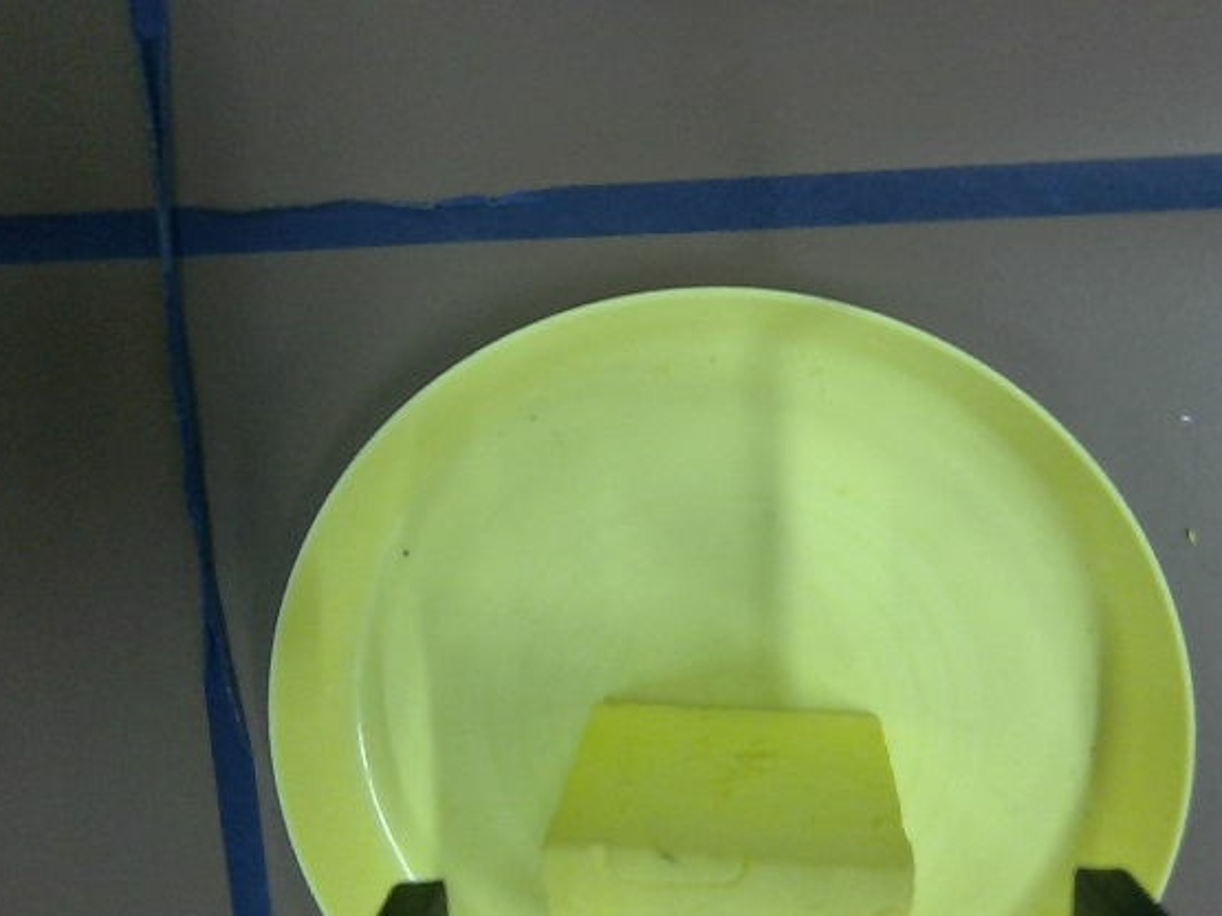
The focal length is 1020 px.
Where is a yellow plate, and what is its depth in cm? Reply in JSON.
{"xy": [701, 496], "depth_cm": 22.2}
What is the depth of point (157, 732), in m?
0.253
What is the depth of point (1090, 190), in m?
0.210
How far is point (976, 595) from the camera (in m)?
0.221
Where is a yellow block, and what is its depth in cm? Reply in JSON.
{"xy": [729, 864], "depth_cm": 17.4}
